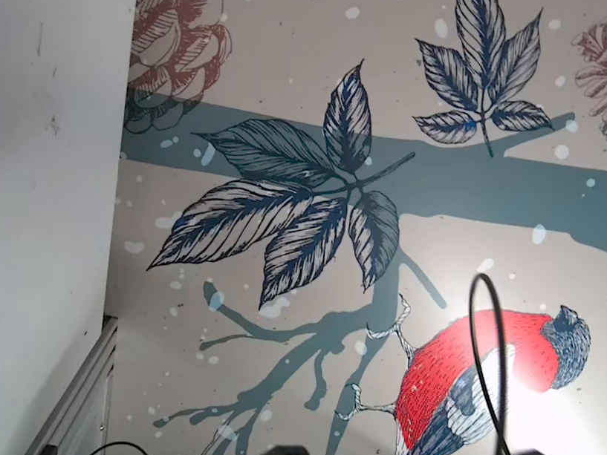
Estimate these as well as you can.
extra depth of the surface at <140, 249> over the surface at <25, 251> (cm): 31.9
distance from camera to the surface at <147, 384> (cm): 73.8
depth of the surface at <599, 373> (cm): 75.7
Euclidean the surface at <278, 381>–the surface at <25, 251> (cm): 46.5
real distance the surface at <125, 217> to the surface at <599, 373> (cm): 69.4
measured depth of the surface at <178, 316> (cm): 70.8
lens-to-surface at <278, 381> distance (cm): 74.5
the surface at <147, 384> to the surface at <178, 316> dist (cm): 11.8
